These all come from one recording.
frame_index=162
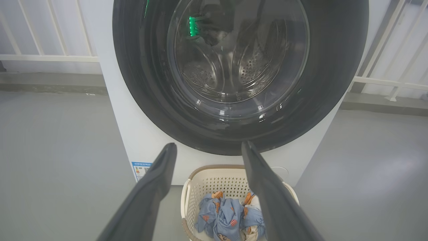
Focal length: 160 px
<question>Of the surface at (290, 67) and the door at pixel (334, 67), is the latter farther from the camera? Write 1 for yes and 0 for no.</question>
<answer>0</answer>
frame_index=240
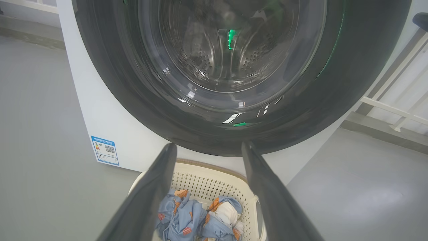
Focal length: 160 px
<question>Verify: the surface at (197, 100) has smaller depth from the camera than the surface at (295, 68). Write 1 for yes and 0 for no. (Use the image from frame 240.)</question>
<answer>0</answer>
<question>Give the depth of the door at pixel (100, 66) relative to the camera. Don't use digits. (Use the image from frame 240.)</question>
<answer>Twenty-nine centimetres.</answer>
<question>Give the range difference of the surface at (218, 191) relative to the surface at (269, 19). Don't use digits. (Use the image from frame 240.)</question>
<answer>Twenty-two centimetres.</answer>
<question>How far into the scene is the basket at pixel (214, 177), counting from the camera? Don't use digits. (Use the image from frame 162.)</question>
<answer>Fifty-four centimetres.</answer>
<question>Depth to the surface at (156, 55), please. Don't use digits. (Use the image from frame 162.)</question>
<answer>Thirty-four centimetres.</answer>
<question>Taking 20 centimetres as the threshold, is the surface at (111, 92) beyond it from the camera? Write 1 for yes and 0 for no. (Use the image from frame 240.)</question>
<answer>1</answer>
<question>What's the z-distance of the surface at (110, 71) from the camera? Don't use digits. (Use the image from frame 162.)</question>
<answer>Thirty-six centimetres.</answer>
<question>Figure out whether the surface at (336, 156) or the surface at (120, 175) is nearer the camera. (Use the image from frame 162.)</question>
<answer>The surface at (120, 175).</answer>
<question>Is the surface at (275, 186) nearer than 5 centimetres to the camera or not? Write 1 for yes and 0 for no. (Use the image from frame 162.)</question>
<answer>0</answer>
